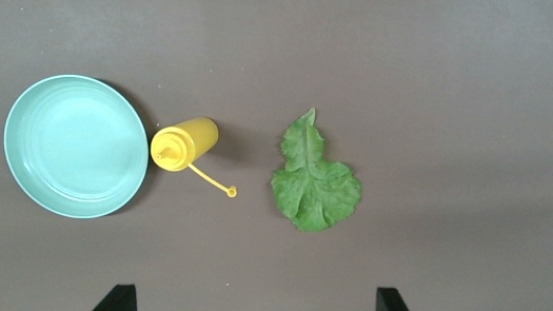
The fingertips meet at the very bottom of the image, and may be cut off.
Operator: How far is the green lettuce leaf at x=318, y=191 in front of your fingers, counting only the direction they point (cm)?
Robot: Roughly 39.8 cm ahead of the tips.
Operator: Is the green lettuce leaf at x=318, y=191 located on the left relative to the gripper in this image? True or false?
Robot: false
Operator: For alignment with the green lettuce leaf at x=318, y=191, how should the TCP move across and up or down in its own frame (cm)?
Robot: The gripper should go 5.8 cm right and 4.6 cm down.
